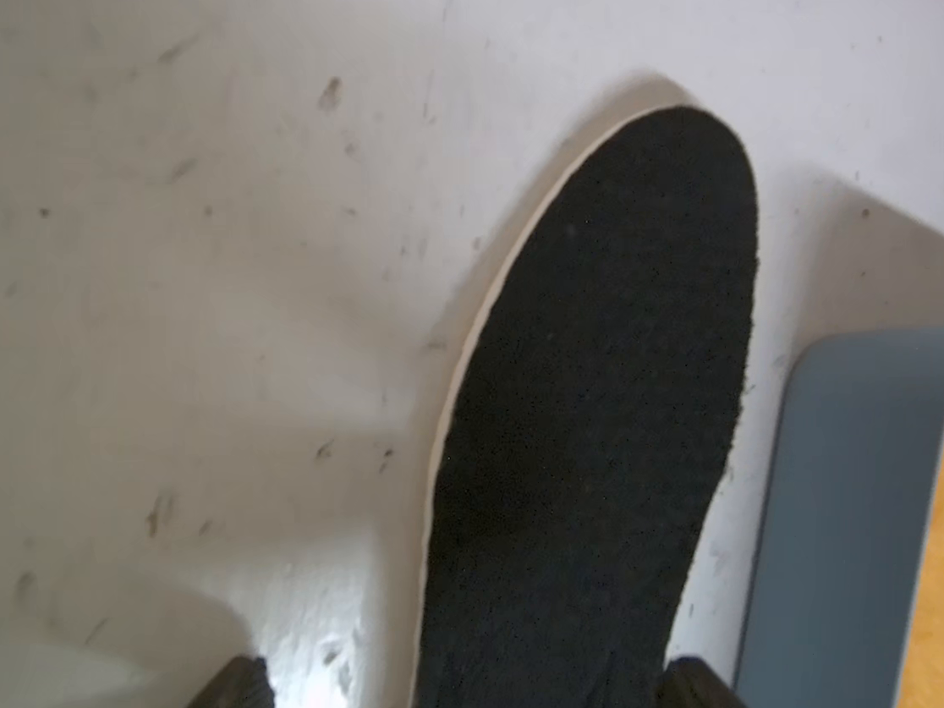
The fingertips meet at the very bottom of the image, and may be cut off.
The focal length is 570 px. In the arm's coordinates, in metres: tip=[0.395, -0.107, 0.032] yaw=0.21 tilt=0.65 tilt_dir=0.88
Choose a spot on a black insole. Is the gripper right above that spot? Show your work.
Black insole: at (590, 388)
Where the gripper would land: (420, 633)
Gap right in the picture ≈ 0.039 m
Gap up in the picture ≈ 0.043 m
Picture right, in the arm's axes = (cos(yaw), sin(yaw)) = (cos(0.21), sin(0.21)) = (0.978, 0.208)
Picture up, in the arm's axes = (-sin(yaw), cos(yaw)) = (-0.208, 0.978)
Move = gap right · picture right + gap up · picture up = 0.039 · (0.978, 0.208) + 0.043 · (-0.208, 0.978) = (0.029, 0.050) m
New position = tip + move = (0.395, -0.107) + (0.029, 0.050) = (0.424, -0.057) m
Distance to move = √(0.029² + 0.050²) = 0.058 m
Lined up (within 0.02 m)? 0.058 ≥ 0.02, so no
